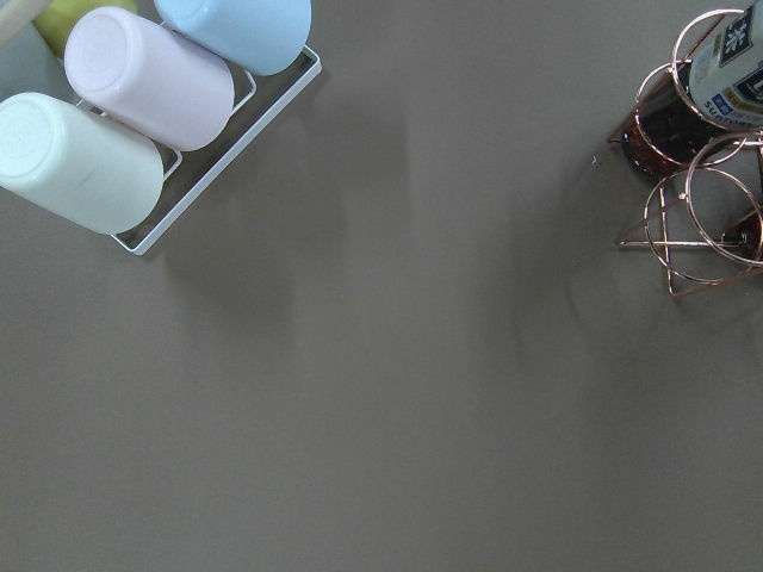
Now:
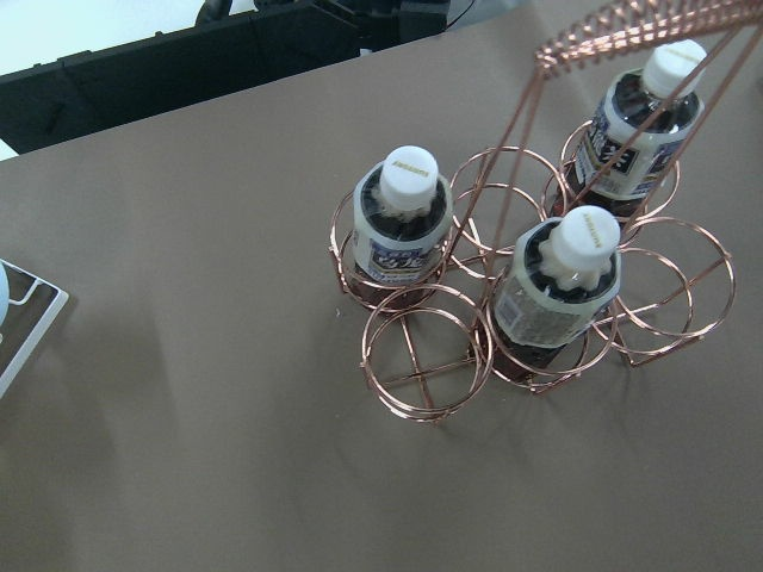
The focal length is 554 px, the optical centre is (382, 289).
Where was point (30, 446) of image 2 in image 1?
[263, 205]
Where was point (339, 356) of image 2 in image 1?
[586, 204]
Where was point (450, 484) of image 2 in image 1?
[671, 357]
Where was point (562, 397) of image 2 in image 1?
out of view
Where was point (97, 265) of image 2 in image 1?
[355, 45]
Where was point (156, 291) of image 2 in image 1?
[411, 88]
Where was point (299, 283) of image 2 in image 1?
[561, 119]
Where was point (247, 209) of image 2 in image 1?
[521, 28]
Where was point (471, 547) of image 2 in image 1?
[679, 421]
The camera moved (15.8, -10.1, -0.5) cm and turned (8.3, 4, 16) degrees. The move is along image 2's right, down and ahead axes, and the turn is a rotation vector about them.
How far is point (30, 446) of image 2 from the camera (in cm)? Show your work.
In image 1: (263, 205)
Lens distortion: small
With the camera's turn undone = (263, 205) rotated by (-8.3, -4, -16) degrees = (216, 326)
Shift in x = 216 - 30 = 186 px
Pixels from centre = 216 - 382 = -166 px
Depth = (focal length * move right - pixels from centre * move ahead) / shift = (554 * 15.8 - (-166) * (-0.5)) / 186 = (8753.2 - 83) / 186 = 8670.2 / 186 = 46.6 cm
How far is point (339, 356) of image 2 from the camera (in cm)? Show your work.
In image 1: (586, 204)
Lens distortion: small
With the camera's turn undone = (586, 204) rotated by (-8.3, -4, -16) degrees = (521, 239)
Shift in x = 521 - 339 = 182 px
Pixels from centre = 521 - 382 = 139 px
Depth = (focal length * move right - pixels from centre * move ahead) / shift = (554 * 15.8 - 139 * (-0.5)) / 182 = (8753.2 - (-69.5)) / 182 = 8822.7 / 182 = 48.5 cm
